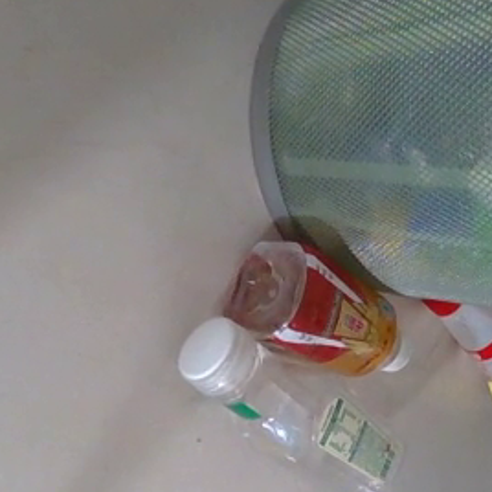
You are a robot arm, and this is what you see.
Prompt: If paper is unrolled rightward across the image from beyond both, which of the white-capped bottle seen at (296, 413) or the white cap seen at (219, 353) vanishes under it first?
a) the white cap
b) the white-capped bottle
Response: a

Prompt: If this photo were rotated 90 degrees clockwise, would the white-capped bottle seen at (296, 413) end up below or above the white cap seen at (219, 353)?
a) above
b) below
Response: b

